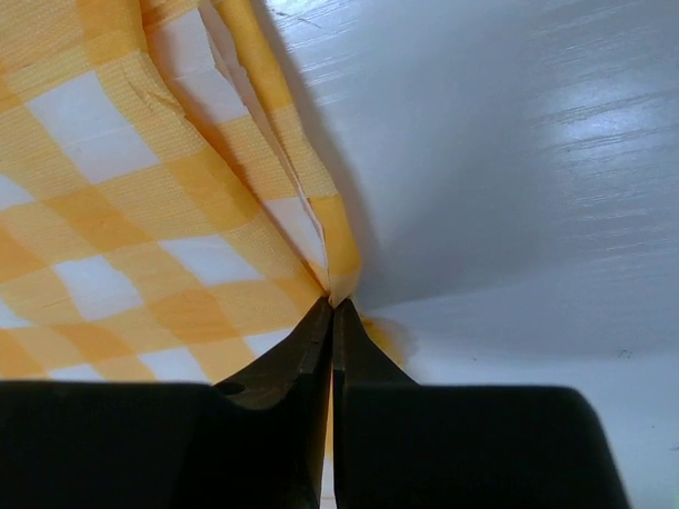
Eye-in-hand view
lens-to-pixel 399,10 distance: 3.5 in
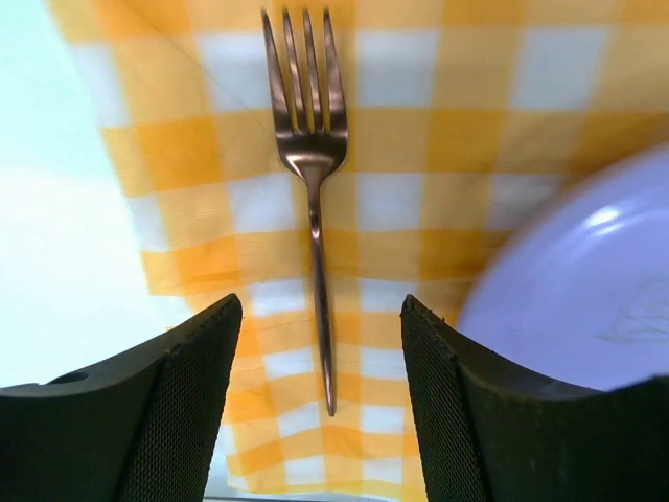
lens-to-pixel 597,151 distance: 5.8 in
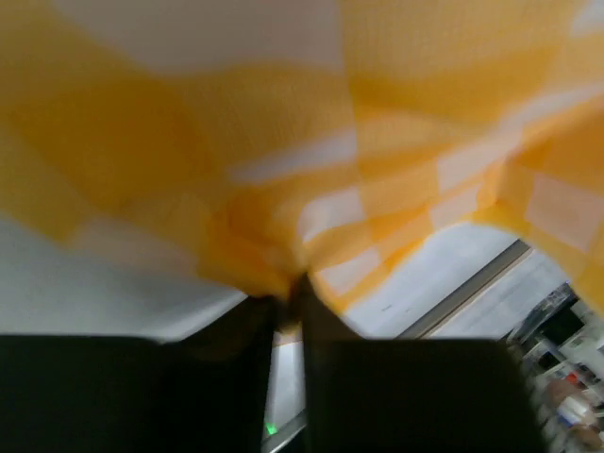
lens-to-pixel 322,45 distance: 3.4 in
